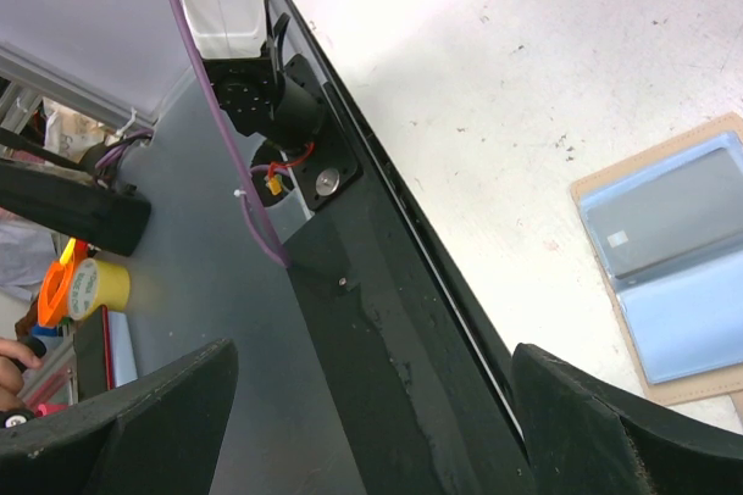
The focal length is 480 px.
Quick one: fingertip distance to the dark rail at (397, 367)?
25.1 centimeters in a straight line.

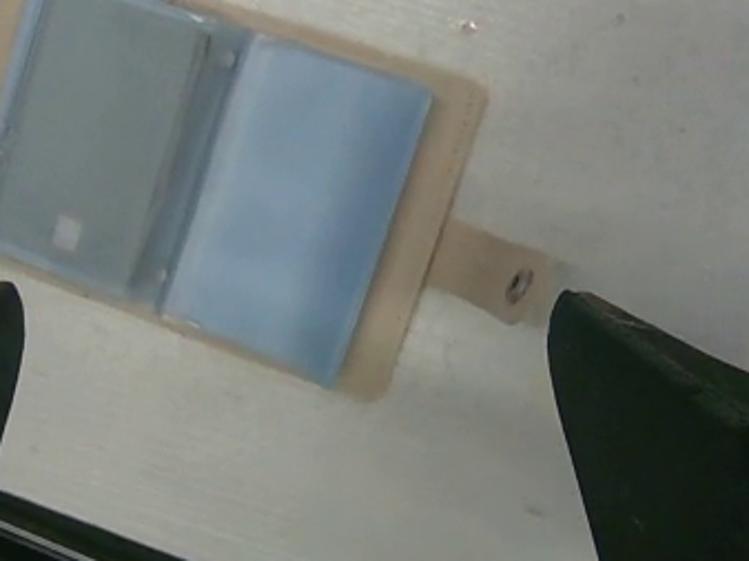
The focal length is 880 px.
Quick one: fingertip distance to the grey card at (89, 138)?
15.2 centimeters in a straight line.

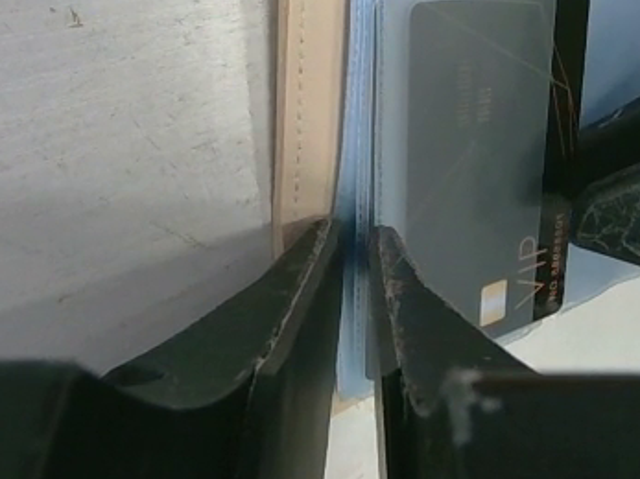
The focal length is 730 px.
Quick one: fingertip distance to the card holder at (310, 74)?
3.5 centimeters in a straight line.

